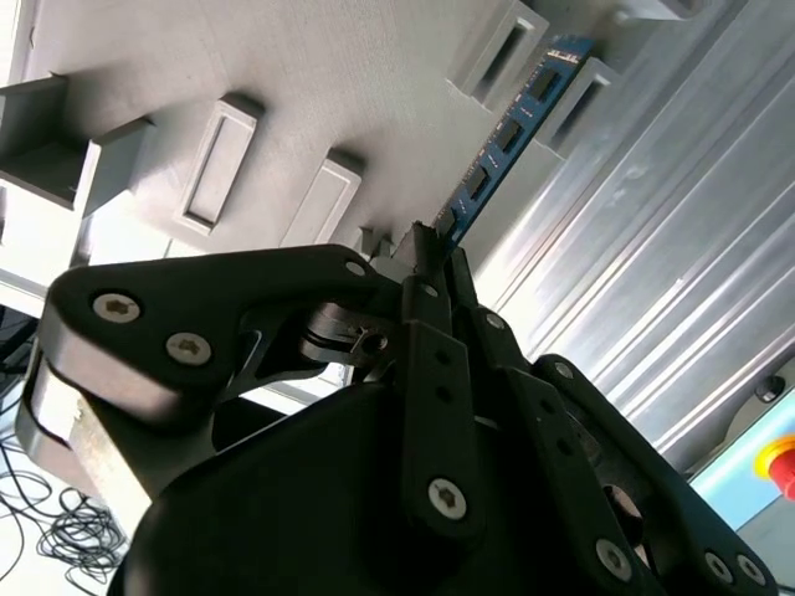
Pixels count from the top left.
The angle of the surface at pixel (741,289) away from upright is 90 deg.
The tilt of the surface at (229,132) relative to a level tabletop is 5 deg.
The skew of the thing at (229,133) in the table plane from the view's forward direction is 34 deg.
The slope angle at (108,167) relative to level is 87 deg.
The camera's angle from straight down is 32 deg.
